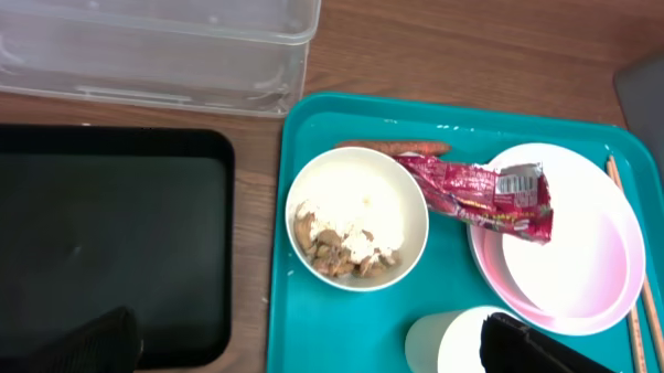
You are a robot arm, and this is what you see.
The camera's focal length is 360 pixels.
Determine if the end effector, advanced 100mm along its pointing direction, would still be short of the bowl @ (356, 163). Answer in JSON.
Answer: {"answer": true}
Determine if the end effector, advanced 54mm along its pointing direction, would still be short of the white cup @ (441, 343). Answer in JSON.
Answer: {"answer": true}
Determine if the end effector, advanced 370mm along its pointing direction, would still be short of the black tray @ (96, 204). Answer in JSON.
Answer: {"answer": false}
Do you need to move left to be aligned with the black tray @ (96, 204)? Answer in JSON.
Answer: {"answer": true}
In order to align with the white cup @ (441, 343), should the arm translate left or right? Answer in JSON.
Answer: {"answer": "right"}
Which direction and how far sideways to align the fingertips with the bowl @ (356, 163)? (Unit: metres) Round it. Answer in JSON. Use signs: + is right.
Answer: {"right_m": 0.04}
